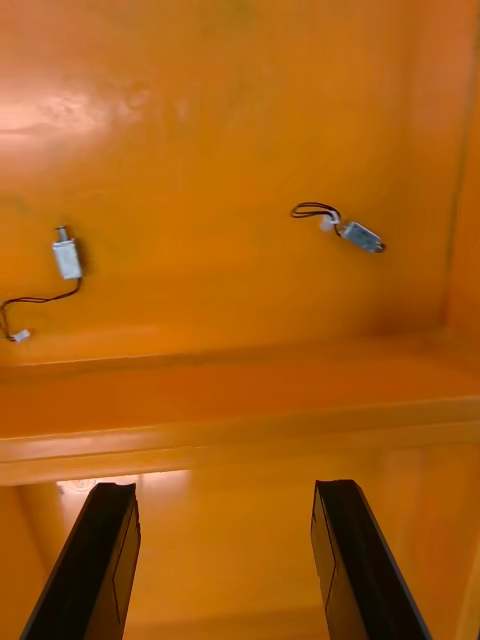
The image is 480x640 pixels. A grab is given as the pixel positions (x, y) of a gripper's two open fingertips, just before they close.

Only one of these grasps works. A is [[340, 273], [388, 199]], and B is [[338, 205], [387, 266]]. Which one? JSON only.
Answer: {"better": "A", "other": "slips"}

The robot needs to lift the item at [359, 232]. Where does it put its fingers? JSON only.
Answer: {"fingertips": [[334, 274], [385, 192]]}

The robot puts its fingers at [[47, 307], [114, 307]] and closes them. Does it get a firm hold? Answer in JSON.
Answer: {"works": false, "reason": "misses"}

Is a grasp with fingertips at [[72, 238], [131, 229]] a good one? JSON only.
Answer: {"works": false, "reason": "finger_hits_object"}

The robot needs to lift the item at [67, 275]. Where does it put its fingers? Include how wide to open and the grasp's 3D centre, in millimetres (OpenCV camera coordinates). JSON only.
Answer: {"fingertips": [[41, 254], [99, 247]], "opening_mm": 33, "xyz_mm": [-90, -33, 221]}

